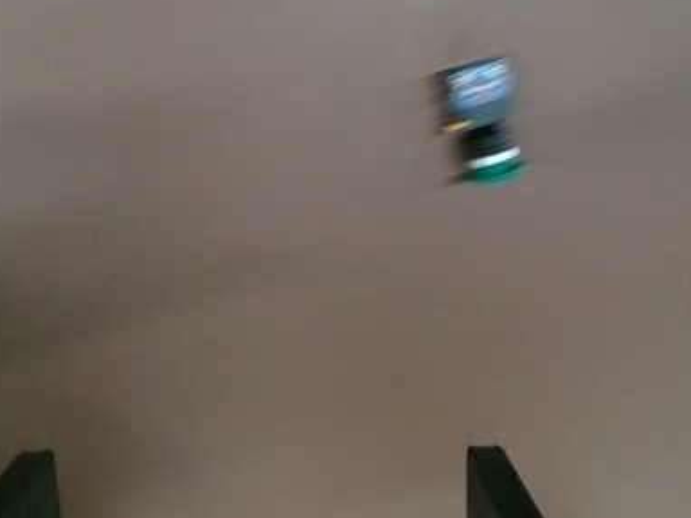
The green button at pixel x=483, y=123 sits 44.7 centimeters from the camera.
Point x=110, y=425 sits 49.9 centimeters from the camera.
Point x=475, y=135 sits 45.5 centimeters from the camera.
Point x=101, y=421 sits 49.7 centimeters from the camera.
Point x=690, y=18 sits 47.5 centimeters from the camera.
Point x=430, y=371 sits 53.0 centimeters from the camera.
Looking through the camera, point x=396, y=204 is about 48.3 centimeters away.
The camera sees point x=625, y=412 at a depth of 57.2 centimeters.
